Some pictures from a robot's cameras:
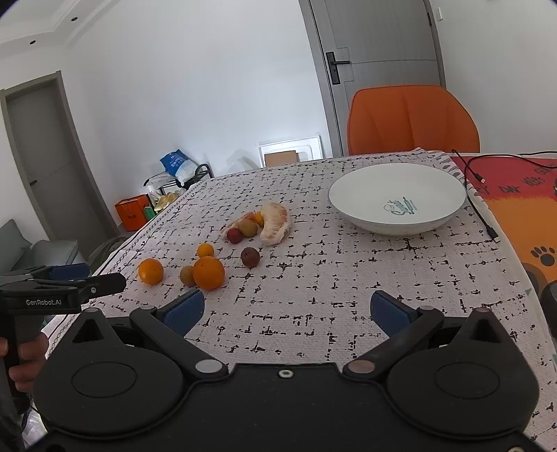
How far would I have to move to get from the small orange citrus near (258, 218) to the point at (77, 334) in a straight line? 35.4 centimetres
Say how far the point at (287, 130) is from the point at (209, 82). 72.2 centimetres
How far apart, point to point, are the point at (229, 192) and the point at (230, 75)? 150.6 centimetres
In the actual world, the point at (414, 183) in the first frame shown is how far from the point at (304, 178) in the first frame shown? 23.1 centimetres
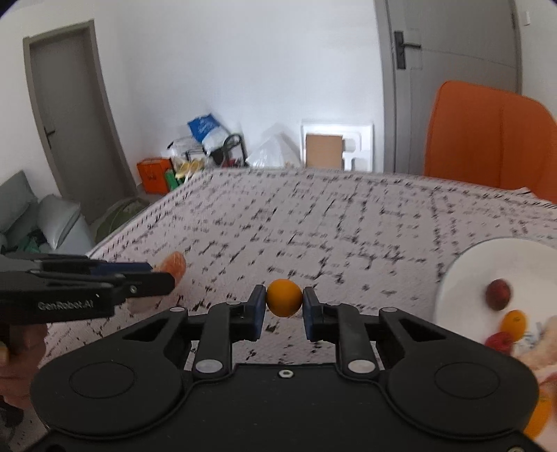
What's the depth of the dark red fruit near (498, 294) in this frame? 14.8 centimetres
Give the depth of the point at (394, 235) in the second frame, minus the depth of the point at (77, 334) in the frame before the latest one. 19.8 centimetres
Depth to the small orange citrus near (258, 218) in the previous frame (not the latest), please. 40.8 centimetres
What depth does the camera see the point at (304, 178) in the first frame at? 54.0 centimetres
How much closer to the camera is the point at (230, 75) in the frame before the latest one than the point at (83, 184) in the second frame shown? 27.2 centimetres
